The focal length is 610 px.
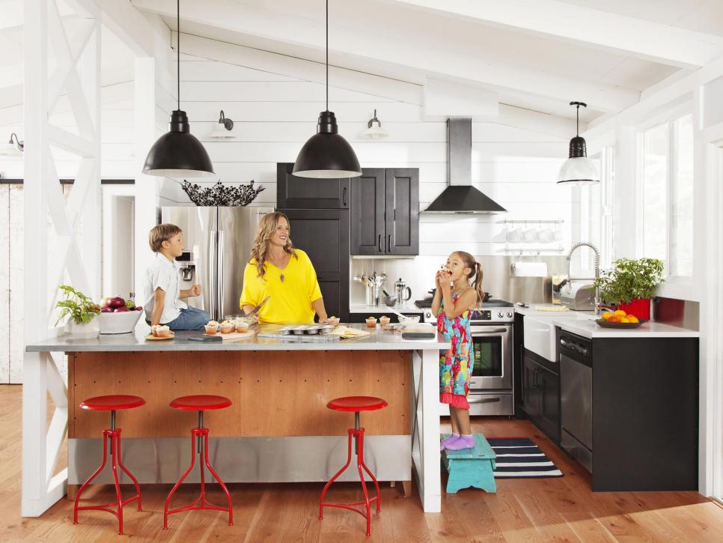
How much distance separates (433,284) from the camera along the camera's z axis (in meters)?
6.14

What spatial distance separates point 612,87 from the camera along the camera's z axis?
16.2 feet

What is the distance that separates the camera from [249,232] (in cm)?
540

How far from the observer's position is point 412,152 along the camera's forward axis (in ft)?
20.1

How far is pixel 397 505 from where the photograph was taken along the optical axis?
11.4ft

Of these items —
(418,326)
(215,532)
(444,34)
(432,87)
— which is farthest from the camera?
(432,87)

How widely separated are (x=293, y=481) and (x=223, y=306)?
209cm

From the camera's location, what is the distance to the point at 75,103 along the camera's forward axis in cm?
399

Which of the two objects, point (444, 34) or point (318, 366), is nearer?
point (318, 366)

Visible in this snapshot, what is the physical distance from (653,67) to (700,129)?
2.59 ft

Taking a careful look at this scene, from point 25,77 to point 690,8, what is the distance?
12.4 feet

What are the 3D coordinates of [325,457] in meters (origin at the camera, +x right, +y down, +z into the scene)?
(-0.21, 1.11, 3.66)

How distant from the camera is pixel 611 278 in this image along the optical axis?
5.18 meters

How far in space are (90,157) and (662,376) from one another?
154 inches

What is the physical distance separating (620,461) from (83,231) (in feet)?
12.5

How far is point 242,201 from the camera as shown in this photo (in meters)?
5.63

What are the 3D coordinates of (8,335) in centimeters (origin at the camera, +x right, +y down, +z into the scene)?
(-388, 71, 672)

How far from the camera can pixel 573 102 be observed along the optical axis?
510 cm

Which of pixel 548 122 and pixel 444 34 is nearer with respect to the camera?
pixel 444 34

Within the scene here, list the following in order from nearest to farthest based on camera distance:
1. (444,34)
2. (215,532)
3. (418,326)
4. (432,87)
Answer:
(215,532) → (418,326) → (444,34) → (432,87)

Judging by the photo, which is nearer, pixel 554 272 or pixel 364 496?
pixel 364 496

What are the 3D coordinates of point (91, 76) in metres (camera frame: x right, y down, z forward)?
(-1.87, -1.35, 4.23)

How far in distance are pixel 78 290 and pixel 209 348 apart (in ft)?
4.51
